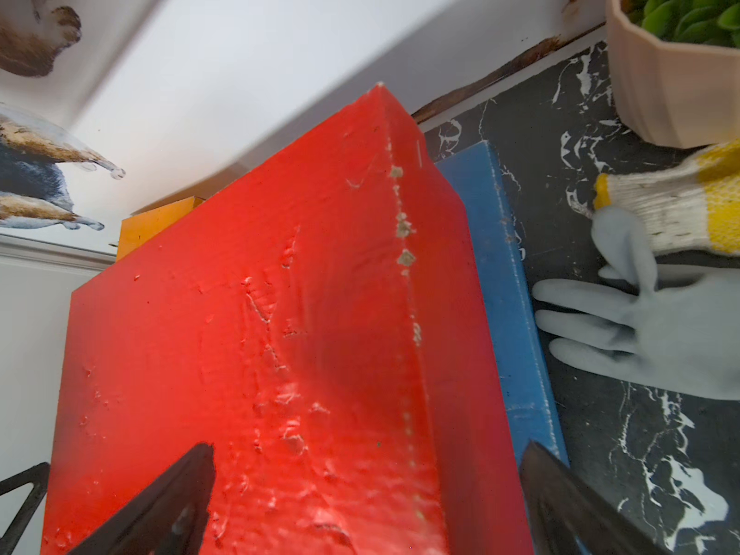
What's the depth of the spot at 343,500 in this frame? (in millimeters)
101 mm

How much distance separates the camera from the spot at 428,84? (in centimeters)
36.7 cm

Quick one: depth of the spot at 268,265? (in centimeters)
13.8 cm

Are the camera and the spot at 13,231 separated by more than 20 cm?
Yep

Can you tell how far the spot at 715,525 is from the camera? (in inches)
8.3 in

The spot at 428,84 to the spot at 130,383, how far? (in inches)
15.4 in

